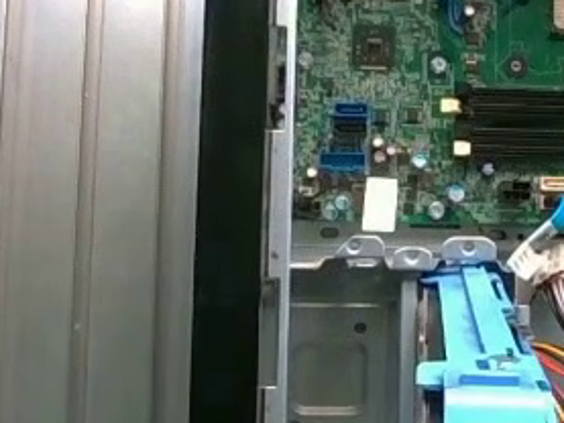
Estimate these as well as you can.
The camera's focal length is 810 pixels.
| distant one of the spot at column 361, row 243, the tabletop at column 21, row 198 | the tabletop at column 21, row 198 |
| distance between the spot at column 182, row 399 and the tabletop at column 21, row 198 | 12.9 cm |
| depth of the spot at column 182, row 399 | 41.9 cm |
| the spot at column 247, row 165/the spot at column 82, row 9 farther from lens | the spot at column 82, row 9 |
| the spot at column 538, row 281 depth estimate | 38.4 cm |
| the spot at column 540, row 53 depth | 39.2 cm |
